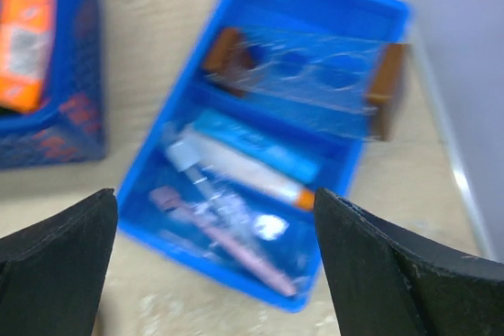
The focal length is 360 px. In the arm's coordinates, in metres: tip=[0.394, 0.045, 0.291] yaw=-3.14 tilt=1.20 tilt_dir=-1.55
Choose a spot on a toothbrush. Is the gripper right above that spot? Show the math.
Toothbrush: pixel (234, 243)
Where the gripper would land: (226, 242)
Error right in the picture ≈ 0.007 m
Error up in the picture ≈ -0.001 m
Picture right, in the arm's axes = (cos(yaw), sin(yaw)) = (cos(-3.14), sin(-3.14)) = (-1.000, -0.002)
Picture up, in the arm's axes = (-sin(yaw), cos(yaw)) = (0.002, -1.000)
Move = error right × picture right + error up × picture up = 0.007 × (-1.000, -0.002) + (-0.001) × (0.002, -1.000) = (-0.007, 0.001) m
Goal = tip + move = (0.394, 0.045) + (-0.007, 0.001) = (0.387, 0.046) m
Distance to move = √((-0.007)² + 0.001²) = 0.007 m
Lined up (within 0.02 m)? 0.007 < 0.02, so yes
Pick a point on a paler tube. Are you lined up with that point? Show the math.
Paler tube: pixel (229, 168)
Where the gripper would land: (226, 242)
Error right in the picture ≈ 0.003 m
Error up in the picture ≈ 0.079 m
Picture right, in the arm's axes = (cos(yaw), sin(yaw)) = (cos(-3.14), sin(-3.14)) = (-1.000, -0.002)
Picture up, in the arm's axes = (-sin(yaw), cos(yaw)) = (0.002, -1.000)
Move = error right × picture right + error up × picture up = 0.003 × (-1.000, -0.002) + 0.079 × (0.002, -1.000) = (-0.003, -0.079) m
Goal = tip + move = (0.394, 0.045) + (-0.003, -0.079) = (0.391, -0.034) m
Distance to move = √((-0.003)² + (-0.079)²) = 0.079 m
Lined up (within 0.02 m)? 0.079 ≥ 0.02, so no
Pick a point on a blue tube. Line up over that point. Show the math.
Blue tube: pixel (257, 147)
Where the gripper would land: (226, 242)
Error right in the picture ≈ 0.034 m
Error up in the picture ≈ 0.105 m
Picture right, in the arm's axes = (cos(yaw), sin(yaw)) = (cos(-3.14), sin(-3.14)) = (-1.000, -0.002)
Picture up, in the arm's axes = (-sin(yaw), cos(yaw)) = (0.002, -1.000)
Move = error right × picture right + error up × picture up = 0.034 × (-1.000, -0.002) + 0.105 × (0.002, -1.000) = (-0.034, -0.105) m
Goal = tip + move = (0.394, 0.045) + (-0.034, -0.105) = (0.360, -0.060) m
Distance to move = √((-0.034)² + (-0.105)²) = 0.110 m
Lined up before the move (within 0.02 m)? 0.110 ≥ 0.02, so no
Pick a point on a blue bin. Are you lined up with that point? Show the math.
Blue bin: pixel (321, 5)
Where the gripper would land: (226, 242)
Error right in the picture ≈ 0.116 m
Error up in the picture ≈ 0.280 m
Picture right, in the arm's axes = (cos(yaw), sin(yaw)) = (cos(-3.14), sin(-3.14)) = (-1.000, -0.002)
Picture up, in the arm's axes = (-sin(yaw), cos(yaw)) = (0.002, -1.000)
Move = error right × picture right + error up × picture up = 0.116 × (-1.000, -0.002) + 0.280 × (0.002, -1.000) = (-0.115, -0.280) m
Goal = tip + move = (0.394, 0.045) + (-0.115, -0.280) = (0.279, -0.235) m
Distance to move = √((-0.115)² + (-0.280)²) = 0.303 m
Lined up (within 0.02 m)? 0.303 ≥ 0.02, so no
